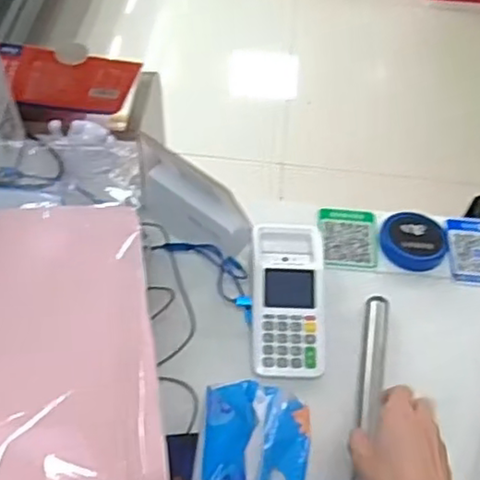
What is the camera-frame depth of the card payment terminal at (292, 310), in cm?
70.5
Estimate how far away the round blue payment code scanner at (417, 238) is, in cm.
77.7
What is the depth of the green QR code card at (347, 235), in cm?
77.1
